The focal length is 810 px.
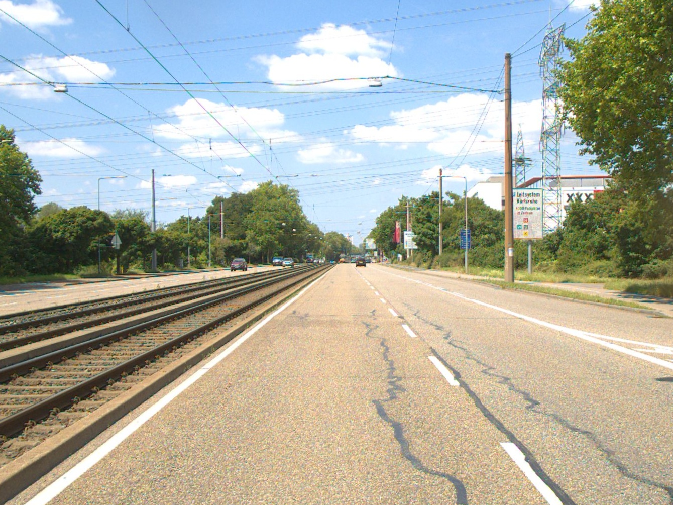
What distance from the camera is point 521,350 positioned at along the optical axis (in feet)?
44.0

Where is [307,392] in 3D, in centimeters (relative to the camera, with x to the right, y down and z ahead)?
(-33, 151, 924)

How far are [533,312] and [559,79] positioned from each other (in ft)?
31.5

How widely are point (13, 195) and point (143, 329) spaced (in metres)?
41.1

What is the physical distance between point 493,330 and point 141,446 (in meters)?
11.5

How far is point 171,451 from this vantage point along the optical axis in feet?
21.3

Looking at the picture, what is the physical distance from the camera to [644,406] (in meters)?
8.36

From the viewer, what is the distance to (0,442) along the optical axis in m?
7.32

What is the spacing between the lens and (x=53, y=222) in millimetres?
68802

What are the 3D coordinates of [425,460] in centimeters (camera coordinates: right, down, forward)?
(68, 151, 616)

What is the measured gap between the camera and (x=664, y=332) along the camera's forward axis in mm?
16532

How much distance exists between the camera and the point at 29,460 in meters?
6.40

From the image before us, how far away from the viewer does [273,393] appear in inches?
364

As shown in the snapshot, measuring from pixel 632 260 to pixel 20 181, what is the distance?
42.3 metres

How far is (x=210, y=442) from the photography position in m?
6.84

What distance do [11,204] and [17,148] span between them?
4054 mm

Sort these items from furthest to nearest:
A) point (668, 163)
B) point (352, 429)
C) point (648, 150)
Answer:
point (668, 163)
point (648, 150)
point (352, 429)

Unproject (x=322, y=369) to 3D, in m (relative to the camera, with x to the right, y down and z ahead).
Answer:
(-0.19, 1.53, 11.12)

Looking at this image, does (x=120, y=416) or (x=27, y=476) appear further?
(x=120, y=416)

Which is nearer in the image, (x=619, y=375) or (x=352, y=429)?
(x=352, y=429)

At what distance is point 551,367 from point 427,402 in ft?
11.4

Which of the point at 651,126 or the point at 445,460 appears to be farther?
the point at 651,126

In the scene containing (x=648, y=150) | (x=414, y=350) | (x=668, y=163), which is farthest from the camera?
(x=668, y=163)
